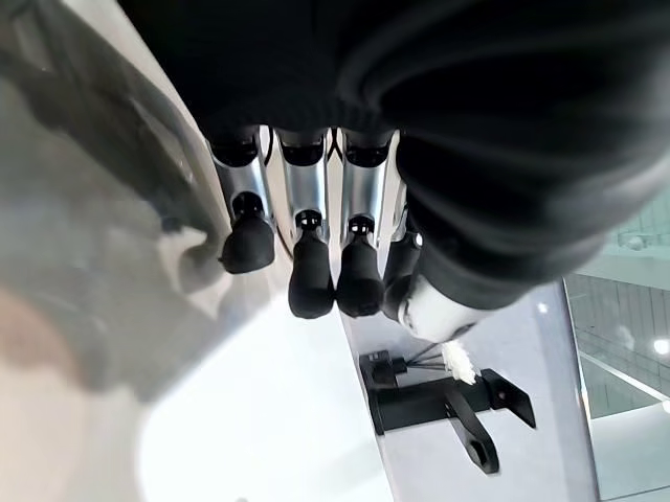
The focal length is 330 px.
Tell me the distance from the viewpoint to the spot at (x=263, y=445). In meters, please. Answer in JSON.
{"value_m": 0.123}
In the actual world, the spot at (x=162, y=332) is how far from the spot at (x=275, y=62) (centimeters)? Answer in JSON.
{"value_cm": 6.5}
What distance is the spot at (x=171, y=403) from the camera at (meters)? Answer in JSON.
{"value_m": 0.077}
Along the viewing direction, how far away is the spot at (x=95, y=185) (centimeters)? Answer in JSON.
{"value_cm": 6.8}
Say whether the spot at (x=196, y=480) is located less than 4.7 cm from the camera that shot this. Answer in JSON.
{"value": false}
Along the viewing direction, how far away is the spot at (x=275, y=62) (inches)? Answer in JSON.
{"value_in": 2.2}
